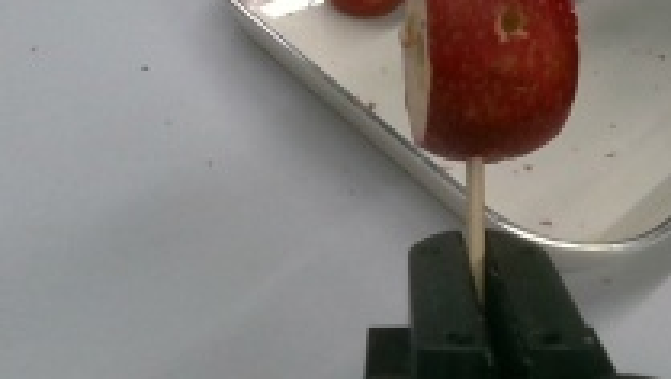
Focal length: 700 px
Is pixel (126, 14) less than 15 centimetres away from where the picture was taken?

No

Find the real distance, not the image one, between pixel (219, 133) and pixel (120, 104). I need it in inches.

Close to 1.1 inches.

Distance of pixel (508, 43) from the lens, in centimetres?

Somewhere near 7.9 centimetres.

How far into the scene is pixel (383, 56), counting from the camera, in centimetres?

Looks like 19.9 centimetres.

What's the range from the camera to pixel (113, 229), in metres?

Looks like 0.167 metres.

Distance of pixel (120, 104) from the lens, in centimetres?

Approximately 19.2 centimetres.

